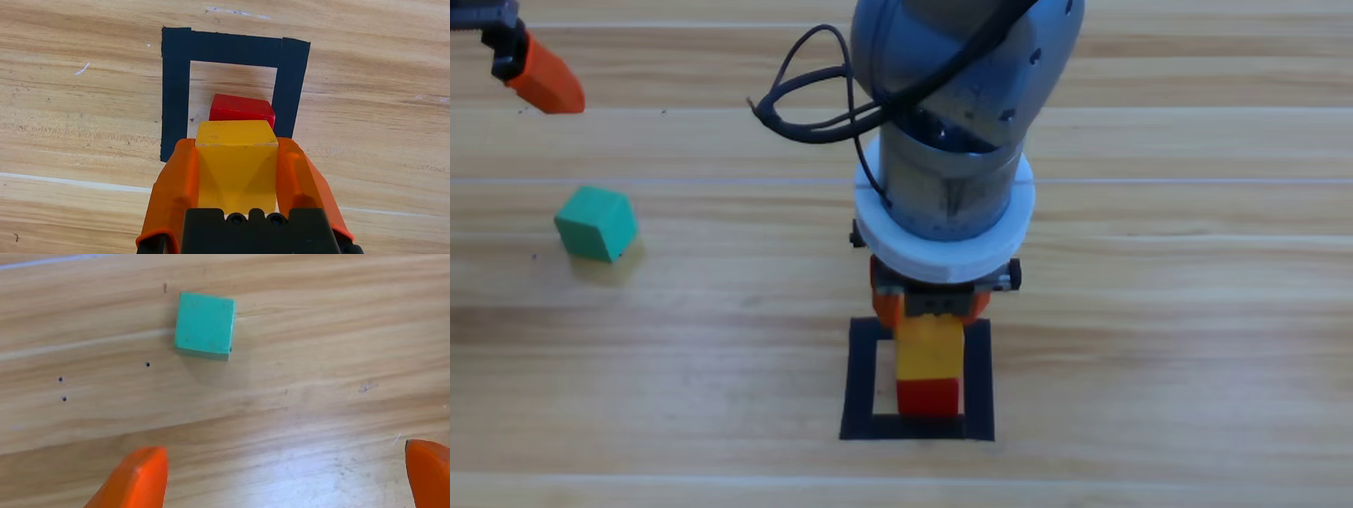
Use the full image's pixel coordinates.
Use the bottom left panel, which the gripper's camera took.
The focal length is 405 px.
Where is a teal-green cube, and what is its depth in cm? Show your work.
Position in the image: (205, 324)
Edges: (200, 355), (208, 295)
Size in the image = √((208 - 200)² + (355 - 295)²) = 61 px
Real size ≈ 4.3 cm
Depth = focal length × real size / size in the image = 405 × 4.3 / 61 = 28.5 cm
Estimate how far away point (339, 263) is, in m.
0.339
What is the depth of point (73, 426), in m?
0.323
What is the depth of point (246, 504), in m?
0.342
